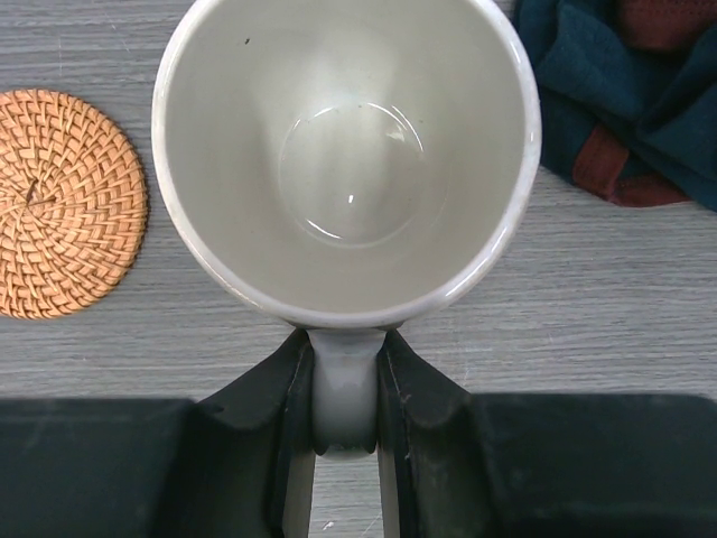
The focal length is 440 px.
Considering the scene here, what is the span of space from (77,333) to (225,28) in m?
0.158

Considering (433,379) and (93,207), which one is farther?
(93,207)

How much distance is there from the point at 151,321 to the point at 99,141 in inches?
3.17

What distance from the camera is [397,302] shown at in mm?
91

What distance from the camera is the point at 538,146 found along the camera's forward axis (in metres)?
0.089

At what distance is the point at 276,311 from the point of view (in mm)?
92

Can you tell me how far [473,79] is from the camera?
105 millimetres

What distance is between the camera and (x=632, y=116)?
0.514ft

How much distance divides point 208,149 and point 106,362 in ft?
0.439

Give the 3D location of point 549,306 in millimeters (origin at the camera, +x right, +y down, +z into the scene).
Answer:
(89, 15, 199)

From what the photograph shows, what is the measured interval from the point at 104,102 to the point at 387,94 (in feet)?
0.438

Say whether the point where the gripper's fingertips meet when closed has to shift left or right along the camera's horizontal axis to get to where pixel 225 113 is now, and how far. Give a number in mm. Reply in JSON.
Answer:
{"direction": "left", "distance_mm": 30}

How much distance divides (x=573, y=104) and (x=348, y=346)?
13.7cm

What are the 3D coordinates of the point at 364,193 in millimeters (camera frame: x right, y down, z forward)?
(4, -29, 157)

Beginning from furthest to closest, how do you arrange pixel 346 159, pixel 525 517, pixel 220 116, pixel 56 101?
pixel 56 101 → pixel 346 159 → pixel 220 116 → pixel 525 517

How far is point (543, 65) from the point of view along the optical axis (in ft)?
0.498

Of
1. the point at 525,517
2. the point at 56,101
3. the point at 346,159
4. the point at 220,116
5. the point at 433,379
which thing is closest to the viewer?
the point at 525,517

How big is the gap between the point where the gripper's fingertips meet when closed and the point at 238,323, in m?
0.067

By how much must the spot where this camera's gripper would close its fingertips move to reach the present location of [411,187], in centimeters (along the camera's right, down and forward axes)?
(2.3, -4.8, 0.3)

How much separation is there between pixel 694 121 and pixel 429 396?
0.437 feet

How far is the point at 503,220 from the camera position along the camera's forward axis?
0.088 meters

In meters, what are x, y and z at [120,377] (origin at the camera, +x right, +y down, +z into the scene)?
(-0.104, 0.046, 0.195)

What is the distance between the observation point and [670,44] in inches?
6.09

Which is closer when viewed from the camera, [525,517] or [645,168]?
[525,517]

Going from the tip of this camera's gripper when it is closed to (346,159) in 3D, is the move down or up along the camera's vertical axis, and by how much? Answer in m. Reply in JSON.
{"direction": "up", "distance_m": 0.058}

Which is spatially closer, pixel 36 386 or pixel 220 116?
pixel 220 116

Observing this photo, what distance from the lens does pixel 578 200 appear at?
198 mm
